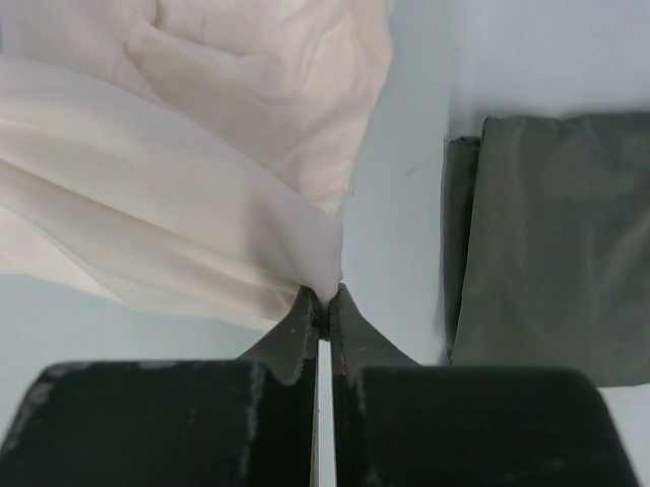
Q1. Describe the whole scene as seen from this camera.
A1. A dark two-fingered gripper is pinching a loose piece of cream cloth over a pale, plain surface. To the right lies a dark grey piece of fabric with a neat, folded look.

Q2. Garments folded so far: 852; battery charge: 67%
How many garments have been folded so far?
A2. 852 garments

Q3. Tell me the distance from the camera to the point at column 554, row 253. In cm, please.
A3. Approximately 25.0cm

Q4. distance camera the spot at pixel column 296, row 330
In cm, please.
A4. Approximately 9.8cm

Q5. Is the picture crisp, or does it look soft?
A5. It looks rather soft, with little fine detail showing.

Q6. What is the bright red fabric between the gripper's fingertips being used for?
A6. The fabric there is cream, not red.

